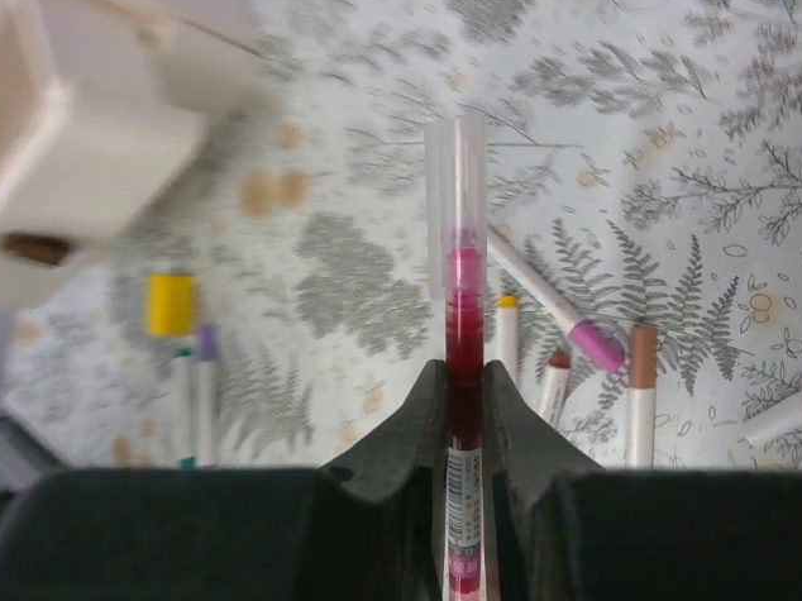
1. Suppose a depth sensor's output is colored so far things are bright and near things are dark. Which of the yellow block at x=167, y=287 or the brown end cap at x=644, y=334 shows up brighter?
The yellow block.
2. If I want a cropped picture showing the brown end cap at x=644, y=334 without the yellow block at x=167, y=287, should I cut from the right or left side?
Left.
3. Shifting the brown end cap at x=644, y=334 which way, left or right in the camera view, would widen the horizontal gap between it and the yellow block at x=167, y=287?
Right.
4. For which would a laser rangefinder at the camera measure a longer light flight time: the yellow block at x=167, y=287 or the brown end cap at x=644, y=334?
The yellow block.
